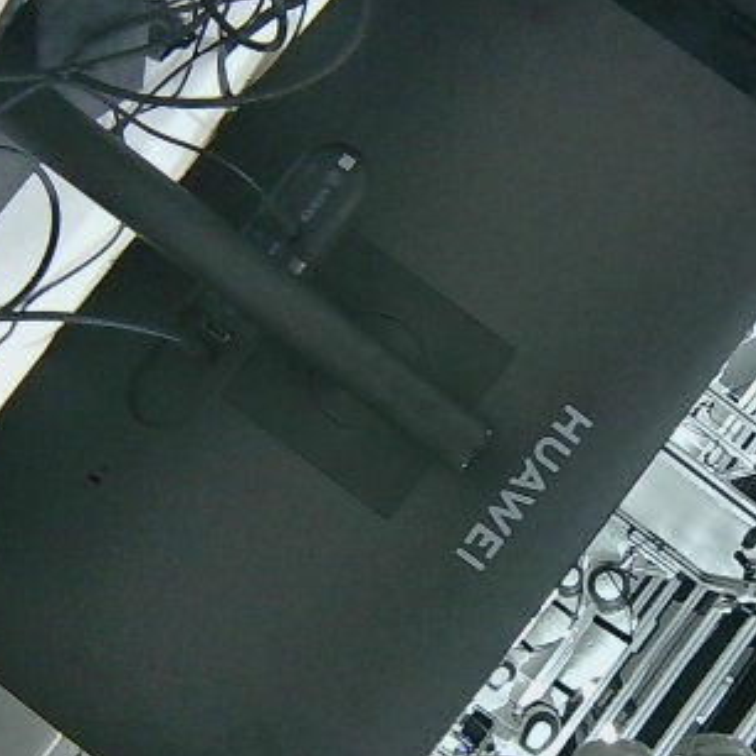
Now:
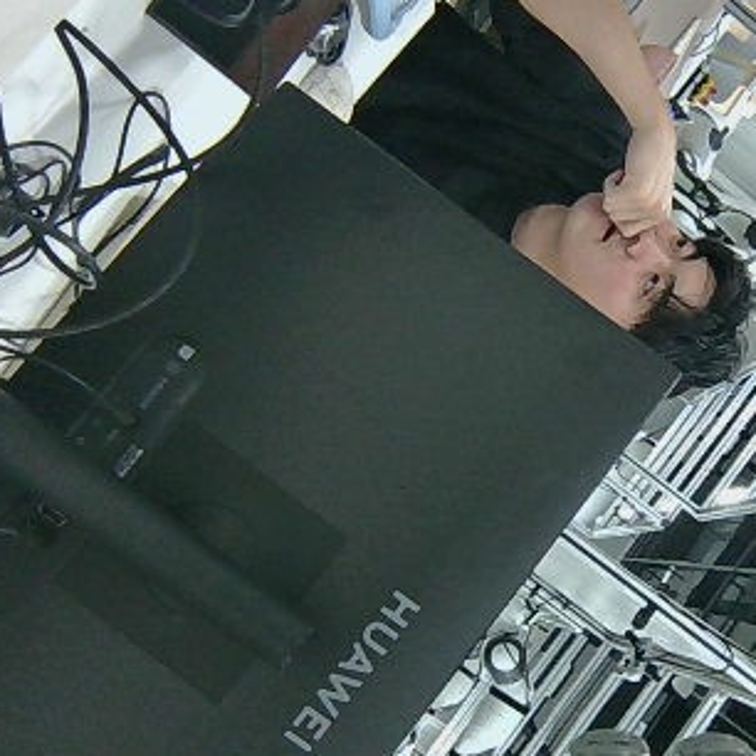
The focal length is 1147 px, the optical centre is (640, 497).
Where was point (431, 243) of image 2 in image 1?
[597, 44]
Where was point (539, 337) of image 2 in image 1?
[714, 140]
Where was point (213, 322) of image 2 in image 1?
[376, 124]
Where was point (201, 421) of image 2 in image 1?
[365, 232]
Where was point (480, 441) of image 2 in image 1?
[653, 249]
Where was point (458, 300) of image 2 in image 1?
[627, 102]
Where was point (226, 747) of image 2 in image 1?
[398, 566]
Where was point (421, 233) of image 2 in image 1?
[586, 34]
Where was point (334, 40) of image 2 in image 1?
out of view
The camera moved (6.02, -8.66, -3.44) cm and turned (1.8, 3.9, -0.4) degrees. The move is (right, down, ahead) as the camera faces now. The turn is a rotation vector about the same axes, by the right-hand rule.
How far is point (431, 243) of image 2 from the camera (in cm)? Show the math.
Same point in image 1: (597, 44)
Lens distortion: small
With the camera's turn undone = (597, 44) rotated by (-1.8, -3.9, 0.4) degrees = (522, 83)
Parallax in y = 83 - 243 = -160 px
Pixels from centre = 83 - 497 = -414 px
Depth = (focal length * move down - pixels from centre * move ahead) / parallax = (1147 * (-8.66) - (-414) * (-3.44)) / (-160) = (-9933.02 - 1424.16) / (-160) = -11357.18 / (-160) = 71.0 cm
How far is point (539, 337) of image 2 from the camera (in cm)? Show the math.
Same point in image 1: (714, 140)
Lens distortion: small
With the camera's turn undone = (714, 140) rotated by (-1.8, -3.9, 0.4) degrees = (638, 180)
Parallax in y = 180 - 337 = -157 px
Pixels from centre = 180 - 497 = -317 px
Depth = (focal length * move down - pixels from centre * move ahead) / parallax = (1147 * (-8.66) - (-317) * (-3.44)) / (-157) = (-9933.02 - 1090.48) / (-157) = -11023.5 / (-157) = 70.2 cm
